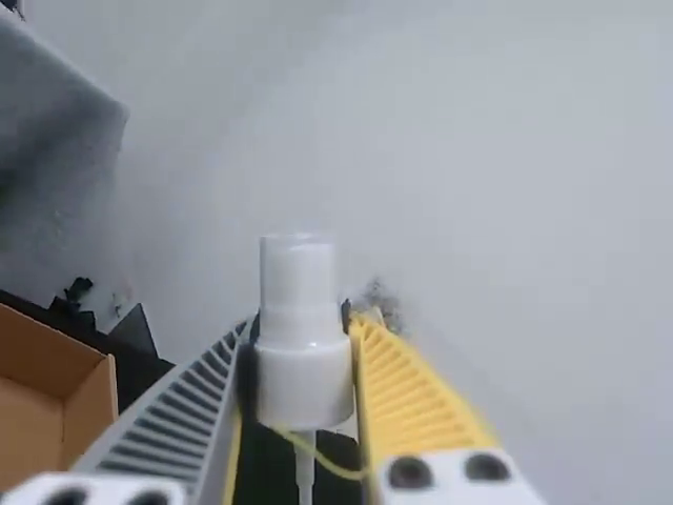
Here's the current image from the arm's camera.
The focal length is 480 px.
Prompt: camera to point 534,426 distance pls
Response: Depth: 556 mm.

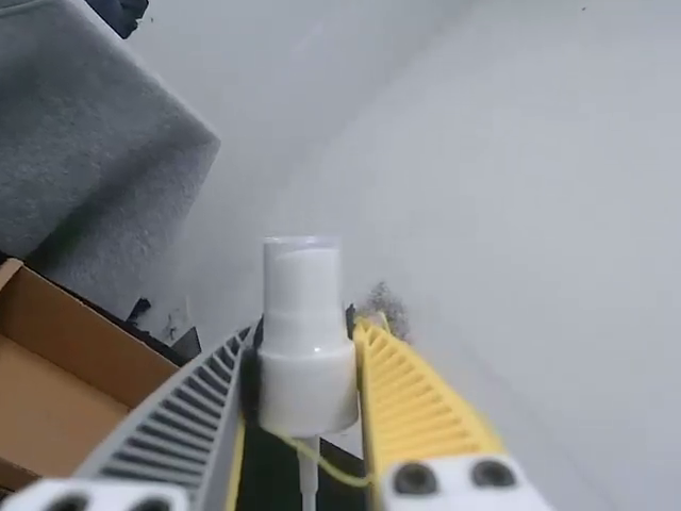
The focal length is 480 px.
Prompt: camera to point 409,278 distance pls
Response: Depth: 749 mm.

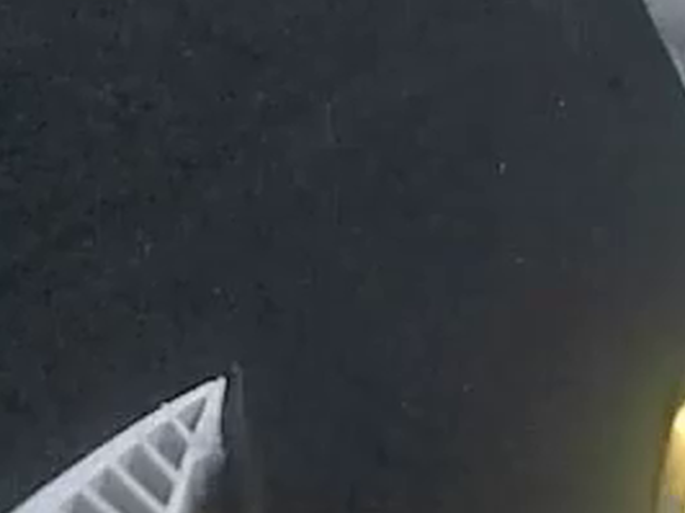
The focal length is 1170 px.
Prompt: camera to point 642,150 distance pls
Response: Depth: 377 mm.

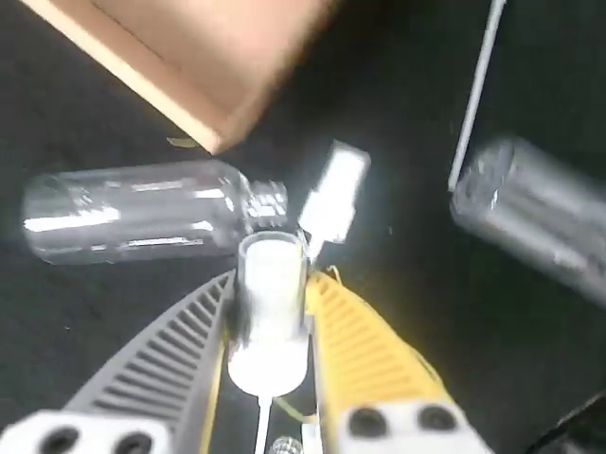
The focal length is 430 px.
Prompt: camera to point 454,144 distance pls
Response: Depth: 210 mm.

